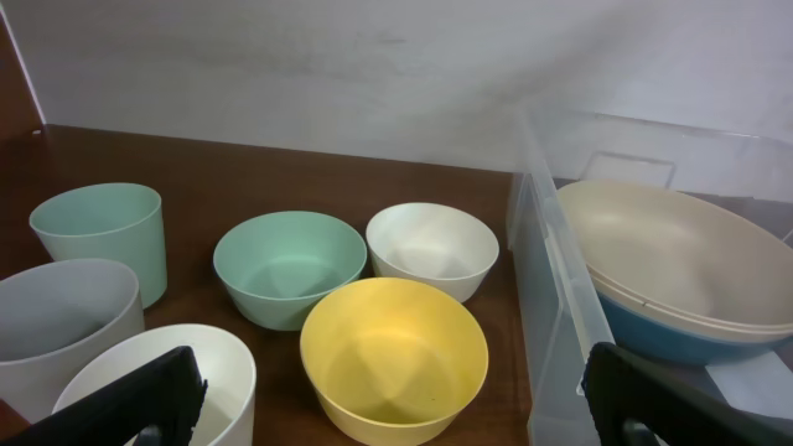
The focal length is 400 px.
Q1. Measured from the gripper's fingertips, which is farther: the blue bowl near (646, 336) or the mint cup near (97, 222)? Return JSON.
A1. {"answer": "mint cup"}

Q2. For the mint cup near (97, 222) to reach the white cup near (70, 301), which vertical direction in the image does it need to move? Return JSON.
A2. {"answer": "down"}

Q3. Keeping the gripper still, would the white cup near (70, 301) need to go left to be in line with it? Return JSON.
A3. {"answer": false}

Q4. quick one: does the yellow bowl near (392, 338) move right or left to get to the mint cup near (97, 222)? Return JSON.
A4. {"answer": "left"}

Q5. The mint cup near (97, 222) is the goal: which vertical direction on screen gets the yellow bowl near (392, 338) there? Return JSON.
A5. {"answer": "up"}

